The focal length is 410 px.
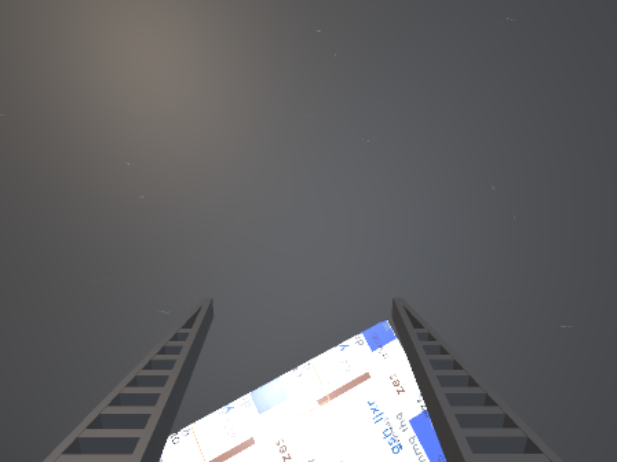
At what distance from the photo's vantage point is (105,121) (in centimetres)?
32.7

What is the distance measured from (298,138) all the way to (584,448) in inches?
12.18

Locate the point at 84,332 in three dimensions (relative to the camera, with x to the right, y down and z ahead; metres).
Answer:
(-0.153, 0.069, 0.277)

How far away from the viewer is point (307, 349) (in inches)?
11.35

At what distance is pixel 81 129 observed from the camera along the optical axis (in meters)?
0.32

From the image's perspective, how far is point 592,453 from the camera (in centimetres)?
28.7

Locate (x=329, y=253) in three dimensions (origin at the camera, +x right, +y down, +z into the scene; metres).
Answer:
(0.016, 0.017, 0.312)

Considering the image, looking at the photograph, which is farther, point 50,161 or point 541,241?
point 541,241

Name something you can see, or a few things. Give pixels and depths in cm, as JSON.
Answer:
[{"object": "book", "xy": [317, 428], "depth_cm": 25.9}]

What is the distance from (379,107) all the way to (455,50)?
0.342 feet

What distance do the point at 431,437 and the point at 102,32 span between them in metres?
0.41

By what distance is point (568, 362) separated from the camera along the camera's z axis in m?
0.30

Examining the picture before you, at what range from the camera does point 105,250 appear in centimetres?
29.5

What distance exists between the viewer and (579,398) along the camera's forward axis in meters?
0.30

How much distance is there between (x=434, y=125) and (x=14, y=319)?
0.36 meters

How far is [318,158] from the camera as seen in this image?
336mm
